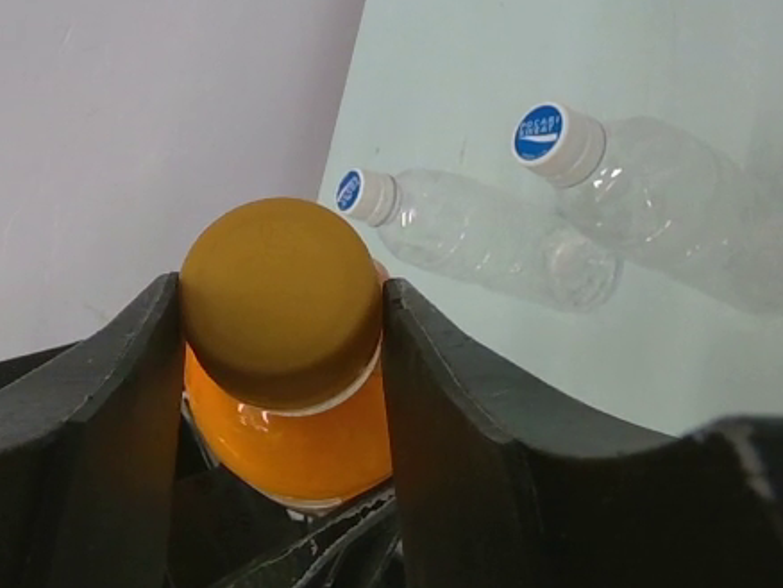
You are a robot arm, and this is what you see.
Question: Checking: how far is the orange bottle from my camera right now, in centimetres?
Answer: Approx. 13.3 cm

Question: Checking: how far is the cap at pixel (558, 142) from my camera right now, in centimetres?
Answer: Approx. 27.8 cm

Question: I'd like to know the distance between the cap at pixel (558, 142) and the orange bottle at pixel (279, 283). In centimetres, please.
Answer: Approx. 18.6 cm

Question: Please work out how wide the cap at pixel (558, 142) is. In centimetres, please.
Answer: Approx. 3.6 cm

